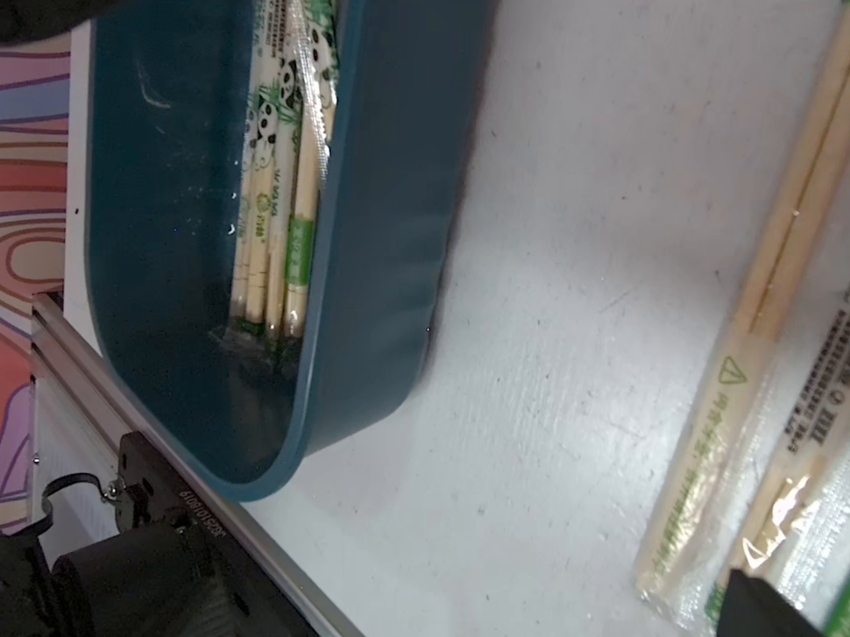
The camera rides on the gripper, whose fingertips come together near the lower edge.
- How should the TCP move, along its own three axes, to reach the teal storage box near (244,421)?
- 95 mm left, 60 mm down and 116 mm forward.
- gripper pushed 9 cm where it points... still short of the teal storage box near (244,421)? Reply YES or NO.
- YES.
